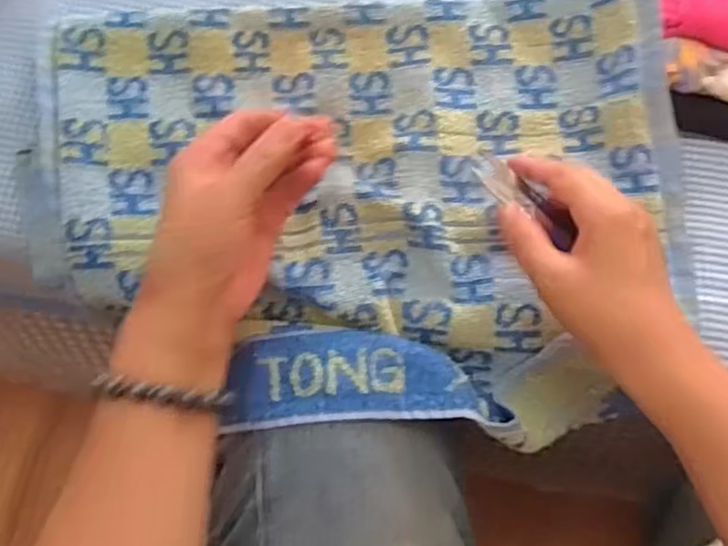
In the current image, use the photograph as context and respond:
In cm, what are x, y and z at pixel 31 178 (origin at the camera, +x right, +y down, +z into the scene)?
(-20.5, -6.1, 42.2)

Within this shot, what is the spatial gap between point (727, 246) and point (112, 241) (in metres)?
0.39

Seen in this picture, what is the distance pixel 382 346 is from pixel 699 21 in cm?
30.0

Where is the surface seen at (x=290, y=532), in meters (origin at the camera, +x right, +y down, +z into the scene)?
(-0.039, 0.140, 0.392)

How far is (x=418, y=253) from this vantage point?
1.407 feet

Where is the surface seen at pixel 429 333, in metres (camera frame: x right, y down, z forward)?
(0.042, 0.035, 0.426)

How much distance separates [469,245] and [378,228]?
5.9cm

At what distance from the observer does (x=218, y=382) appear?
36.5 centimetres

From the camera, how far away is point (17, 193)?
431 millimetres

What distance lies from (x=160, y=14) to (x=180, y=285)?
21.4 centimetres

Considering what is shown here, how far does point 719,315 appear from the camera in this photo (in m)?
0.43

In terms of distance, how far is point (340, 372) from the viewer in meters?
0.41

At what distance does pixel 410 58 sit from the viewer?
448 mm

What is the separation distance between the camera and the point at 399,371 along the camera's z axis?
0.41 meters

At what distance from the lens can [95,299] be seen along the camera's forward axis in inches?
16.96

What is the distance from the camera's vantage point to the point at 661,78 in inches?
16.53

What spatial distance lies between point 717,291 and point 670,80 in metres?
0.14

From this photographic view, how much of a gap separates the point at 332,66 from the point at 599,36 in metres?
0.18
